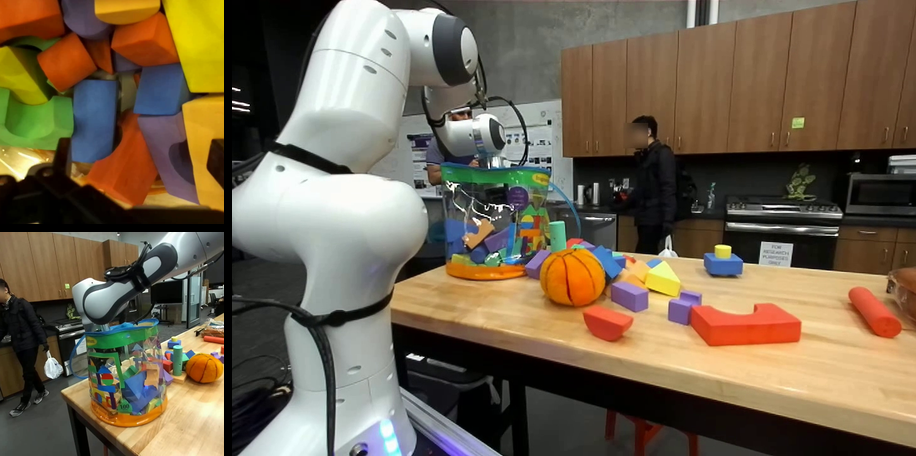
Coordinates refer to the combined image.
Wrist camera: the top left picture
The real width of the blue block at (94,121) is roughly 3.4 cm.
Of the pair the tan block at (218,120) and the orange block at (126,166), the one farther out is the orange block.
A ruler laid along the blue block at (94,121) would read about 6.7 cm.
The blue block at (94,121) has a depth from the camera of 20.3 cm.
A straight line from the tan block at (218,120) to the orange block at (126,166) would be 7.4 cm long.
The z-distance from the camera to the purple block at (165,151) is 18.8 cm.
